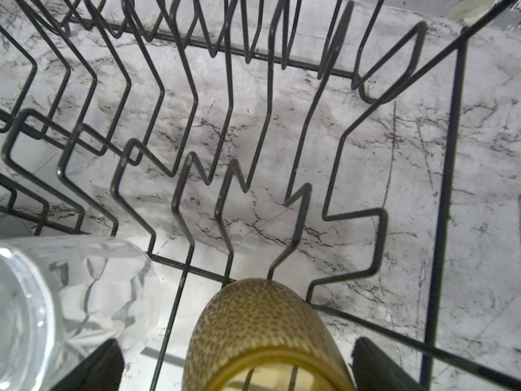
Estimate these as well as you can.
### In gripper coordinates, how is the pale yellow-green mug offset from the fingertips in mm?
right: 7, up: 26, back: 15

